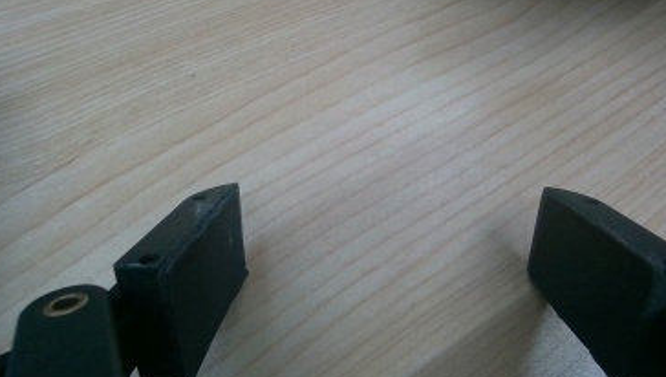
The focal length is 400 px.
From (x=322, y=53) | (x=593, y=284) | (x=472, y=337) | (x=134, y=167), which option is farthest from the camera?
(x=322, y=53)

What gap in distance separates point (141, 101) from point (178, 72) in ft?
0.052

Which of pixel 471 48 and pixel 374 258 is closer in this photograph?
pixel 374 258

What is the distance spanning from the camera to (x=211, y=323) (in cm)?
7.5

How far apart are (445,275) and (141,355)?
69 millimetres

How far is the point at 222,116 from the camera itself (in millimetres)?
127

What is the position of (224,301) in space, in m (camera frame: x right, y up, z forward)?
(-0.022, -0.023, 0.080)

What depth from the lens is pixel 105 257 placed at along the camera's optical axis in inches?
4.16

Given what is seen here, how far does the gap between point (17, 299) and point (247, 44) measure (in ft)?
0.330

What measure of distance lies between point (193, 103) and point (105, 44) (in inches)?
1.77

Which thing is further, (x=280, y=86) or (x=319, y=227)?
(x=280, y=86)

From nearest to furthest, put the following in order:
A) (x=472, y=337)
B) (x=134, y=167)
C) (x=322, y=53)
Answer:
(x=472, y=337) < (x=134, y=167) < (x=322, y=53)

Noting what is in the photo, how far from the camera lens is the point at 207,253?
0.073 m

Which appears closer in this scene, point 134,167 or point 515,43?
point 134,167

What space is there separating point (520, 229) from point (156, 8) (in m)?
0.149

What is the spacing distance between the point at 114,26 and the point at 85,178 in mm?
65

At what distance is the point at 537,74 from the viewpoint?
0.132 metres

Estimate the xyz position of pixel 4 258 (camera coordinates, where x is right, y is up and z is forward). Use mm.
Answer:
(-85, -18, 106)

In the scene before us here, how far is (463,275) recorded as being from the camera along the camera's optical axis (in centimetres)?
10.0

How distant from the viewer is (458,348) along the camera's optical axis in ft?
0.299

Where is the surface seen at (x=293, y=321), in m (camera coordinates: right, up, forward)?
(-0.009, -0.032, 0.096)

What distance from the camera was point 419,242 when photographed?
0.343 feet

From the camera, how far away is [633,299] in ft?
0.200
